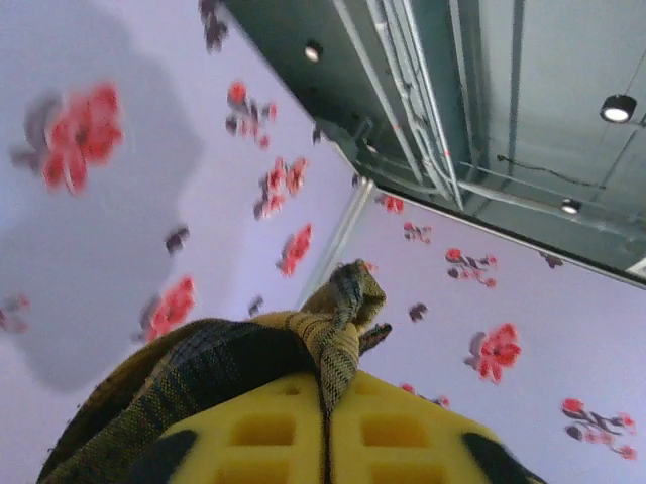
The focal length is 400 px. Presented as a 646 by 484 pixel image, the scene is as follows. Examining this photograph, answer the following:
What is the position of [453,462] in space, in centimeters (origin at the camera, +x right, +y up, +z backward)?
(1.8, -3.1, -5.4)

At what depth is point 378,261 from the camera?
88.8 cm

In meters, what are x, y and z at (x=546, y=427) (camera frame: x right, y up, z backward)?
(0.399, -0.332, -0.701)

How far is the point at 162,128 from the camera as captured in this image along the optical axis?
47.1 cm

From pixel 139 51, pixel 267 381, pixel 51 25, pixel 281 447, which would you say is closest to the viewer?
pixel 281 447

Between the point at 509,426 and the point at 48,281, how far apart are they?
763 mm

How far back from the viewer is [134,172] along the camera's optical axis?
46.4cm

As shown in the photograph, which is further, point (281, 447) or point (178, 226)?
point (178, 226)

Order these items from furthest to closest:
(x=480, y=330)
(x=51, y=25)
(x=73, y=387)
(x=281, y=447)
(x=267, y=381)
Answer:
(x=480, y=330) > (x=73, y=387) > (x=51, y=25) > (x=267, y=381) > (x=281, y=447)

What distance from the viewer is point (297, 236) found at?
0.804 meters

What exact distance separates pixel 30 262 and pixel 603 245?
4848 mm

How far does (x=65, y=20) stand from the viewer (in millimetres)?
353

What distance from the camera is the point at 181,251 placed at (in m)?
0.567

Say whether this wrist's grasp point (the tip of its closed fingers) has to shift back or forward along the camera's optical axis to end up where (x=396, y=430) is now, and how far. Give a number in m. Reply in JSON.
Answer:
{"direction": "back", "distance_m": 0.035}

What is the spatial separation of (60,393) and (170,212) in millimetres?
262

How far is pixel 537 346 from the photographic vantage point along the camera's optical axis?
2.425 ft

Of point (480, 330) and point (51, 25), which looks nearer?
point (51, 25)

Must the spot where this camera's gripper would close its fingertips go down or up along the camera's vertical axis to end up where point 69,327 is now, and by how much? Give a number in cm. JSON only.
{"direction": "down", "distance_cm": 7.1}

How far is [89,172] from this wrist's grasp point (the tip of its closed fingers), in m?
0.423

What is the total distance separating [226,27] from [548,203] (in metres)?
4.161

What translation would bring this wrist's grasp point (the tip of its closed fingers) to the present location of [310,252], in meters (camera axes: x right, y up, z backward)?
(-0.029, 0.006, -0.779)

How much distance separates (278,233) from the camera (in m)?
0.747

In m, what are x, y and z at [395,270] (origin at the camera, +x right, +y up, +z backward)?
(0.158, -0.064, -0.871)

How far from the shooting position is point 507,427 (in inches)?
28.42

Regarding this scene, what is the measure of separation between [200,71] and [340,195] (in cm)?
46.2

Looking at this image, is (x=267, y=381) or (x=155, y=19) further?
(x=155, y=19)

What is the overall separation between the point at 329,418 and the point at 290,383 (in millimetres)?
17
